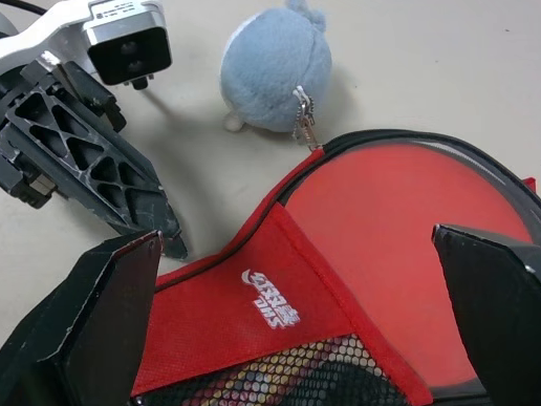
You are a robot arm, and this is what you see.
- the blue-grey plush ball at <274, 65> depth: 0.24 m.
- the spot at pixel <344, 237> camera range: 0.24 m.
- measured depth of the spot at pixel <26, 270>: 0.22 m.
- range to the spot at pixel <496, 239>: 0.08 m.
